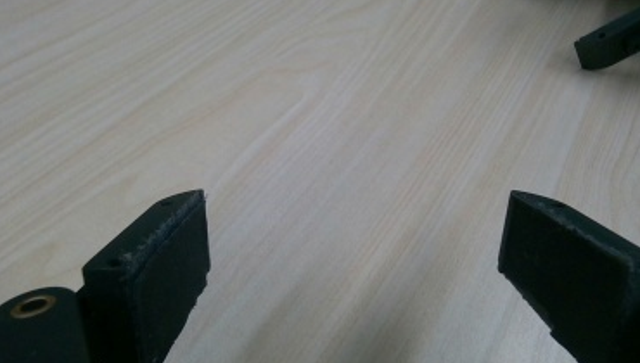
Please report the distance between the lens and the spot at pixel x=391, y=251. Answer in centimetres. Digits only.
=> 14.7
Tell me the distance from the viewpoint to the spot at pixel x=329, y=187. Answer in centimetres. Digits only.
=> 16.3
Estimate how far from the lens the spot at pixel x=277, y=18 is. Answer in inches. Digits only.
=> 9.1
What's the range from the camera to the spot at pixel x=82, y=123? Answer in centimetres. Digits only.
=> 17.9
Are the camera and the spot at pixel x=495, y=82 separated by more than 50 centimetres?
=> No.
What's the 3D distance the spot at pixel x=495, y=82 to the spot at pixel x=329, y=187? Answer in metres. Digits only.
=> 0.118
